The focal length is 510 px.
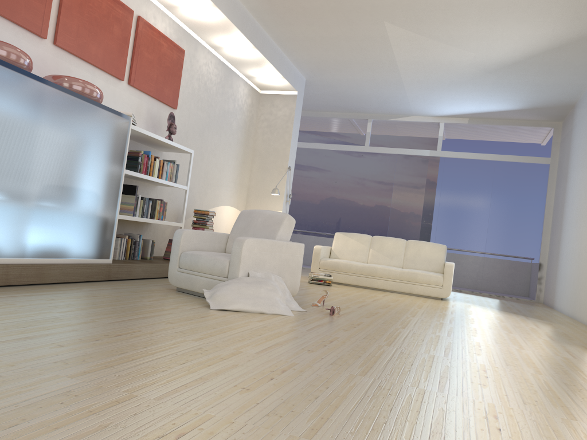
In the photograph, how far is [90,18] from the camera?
16.6 feet

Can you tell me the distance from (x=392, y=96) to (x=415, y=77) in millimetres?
1209

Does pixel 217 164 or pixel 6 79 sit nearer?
pixel 6 79

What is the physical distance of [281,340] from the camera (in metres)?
2.99

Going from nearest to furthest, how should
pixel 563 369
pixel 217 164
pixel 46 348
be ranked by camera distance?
pixel 46 348 < pixel 563 369 < pixel 217 164

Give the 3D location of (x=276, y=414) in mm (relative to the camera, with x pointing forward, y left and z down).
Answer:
(1723, 59, 660)

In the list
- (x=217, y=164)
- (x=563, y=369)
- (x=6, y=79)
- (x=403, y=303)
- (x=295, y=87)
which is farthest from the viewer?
(x=295, y=87)

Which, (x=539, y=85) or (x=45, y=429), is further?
(x=539, y=85)

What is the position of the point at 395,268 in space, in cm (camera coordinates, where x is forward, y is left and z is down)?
(778, -156, 74)

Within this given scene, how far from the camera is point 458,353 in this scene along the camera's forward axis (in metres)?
3.33

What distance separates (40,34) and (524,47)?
19.4 feet

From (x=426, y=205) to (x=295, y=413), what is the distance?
945 cm

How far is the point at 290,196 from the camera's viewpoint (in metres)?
9.08

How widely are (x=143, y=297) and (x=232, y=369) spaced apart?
1.98 meters

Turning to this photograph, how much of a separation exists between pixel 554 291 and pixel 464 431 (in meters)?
8.11

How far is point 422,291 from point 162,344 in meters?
5.67

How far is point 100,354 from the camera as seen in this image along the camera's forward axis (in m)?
2.18

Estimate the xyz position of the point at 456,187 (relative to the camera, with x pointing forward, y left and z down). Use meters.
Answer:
(10.57, -3.39, -0.69)

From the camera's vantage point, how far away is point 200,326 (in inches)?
122

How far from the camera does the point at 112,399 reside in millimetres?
1665

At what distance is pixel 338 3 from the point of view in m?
6.29

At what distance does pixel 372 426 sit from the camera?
1727mm

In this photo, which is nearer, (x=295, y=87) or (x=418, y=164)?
(x=295, y=87)
